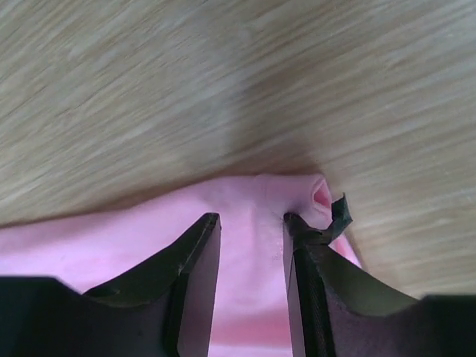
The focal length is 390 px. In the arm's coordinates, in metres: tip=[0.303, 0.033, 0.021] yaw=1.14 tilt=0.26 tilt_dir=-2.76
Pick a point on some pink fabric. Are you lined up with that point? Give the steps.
Pink fabric: pixel (81, 250)
Going straight down, the gripper lands at: (254, 209)
Gap right in the image ≈ -0.088 m
Gap up in the image ≈ -0.046 m
Image right, in the arm's axes = (cos(yaw), sin(yaw)) = (cos(1.14), sin(1.14)) = (0.418, 0.909)
Image up, in the arm's axes = (-sin(yaw), cos(yaw)) = (-0.909, 0.418)
Move = gap right × image right + gap up × image up = -0.088 × (0.418, 0.909) + (-0.046) × (-0.909, 0.418) = (0.005, -0.099) m
Goal = tip + move = (0.303, 0.033) + (0.005, -0.099) = (0.308, -0.066) m
Length of the move = √(0.005² + (-0.099)²) = 0.099 m
Lined up (within 0.02 m)? 0.099 ≥ 0.02, so no
